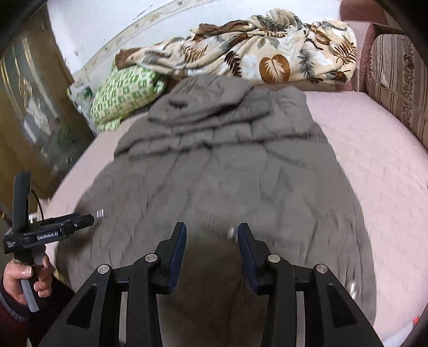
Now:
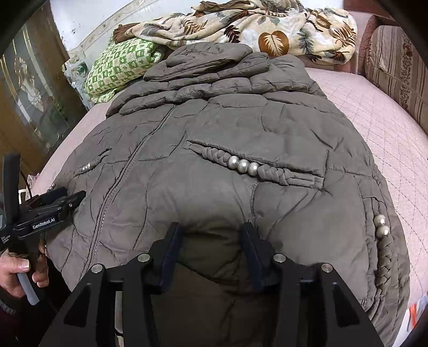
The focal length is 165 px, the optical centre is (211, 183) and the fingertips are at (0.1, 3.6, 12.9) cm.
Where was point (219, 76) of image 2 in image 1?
[221, 123]
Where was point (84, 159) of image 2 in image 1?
[97, 204]
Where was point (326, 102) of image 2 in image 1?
[326, 149]
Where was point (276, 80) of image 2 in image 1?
[277, 128]
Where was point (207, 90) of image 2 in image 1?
[210, 140]
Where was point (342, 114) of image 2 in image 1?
[339, 168]
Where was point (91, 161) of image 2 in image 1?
[104, 208]
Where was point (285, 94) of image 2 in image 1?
[285, 144]
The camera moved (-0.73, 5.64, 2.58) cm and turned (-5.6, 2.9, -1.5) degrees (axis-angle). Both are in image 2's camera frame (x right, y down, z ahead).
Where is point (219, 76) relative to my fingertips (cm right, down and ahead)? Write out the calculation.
Same point in image 1: (221, 123)
Lens distortion: too large to triangulate
Depth ≈ 25.4 cm
Right of the camera ≈ 1.5 cm
Down from the camera ≈ -19.7 cm
Offset = (right, down, depth) − fingertips = (1.5, -19.7, 25.4) − (0.1, 3.6, 12.9) = (1.4, -23.3, 12.5) cm
Would the fingertips close on that exact spot? no
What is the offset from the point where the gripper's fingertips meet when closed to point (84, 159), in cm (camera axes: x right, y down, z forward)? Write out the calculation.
Same point in image 1: (97, 204)
Lens distortion: too large to triangulate
Depth ≈ 23.4 cm
Right of the camera ≈ -23.2 cm
Down from the camera ≈ -4.5 cm
Offset = (right, down, depth) − fingertips = (-23.2, -4.5, 23.4) − (0.1, 3.6, 12.9) = (-23.3, -8.1, 10.5) cm
Would the fingertips close on that exact spot? no
